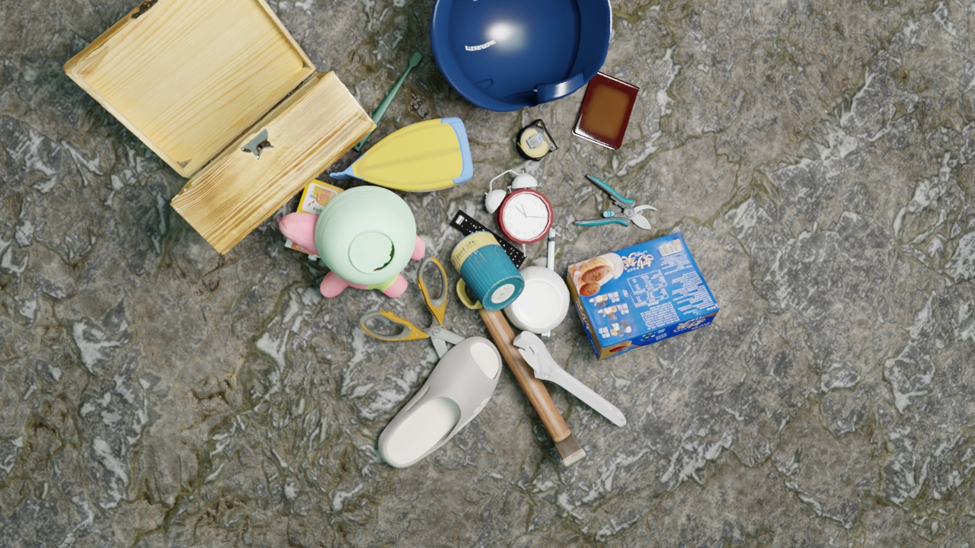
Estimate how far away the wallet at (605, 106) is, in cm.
119.1
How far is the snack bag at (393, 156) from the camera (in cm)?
107.9
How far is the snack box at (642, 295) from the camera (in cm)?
116.1
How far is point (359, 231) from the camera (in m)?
0.974
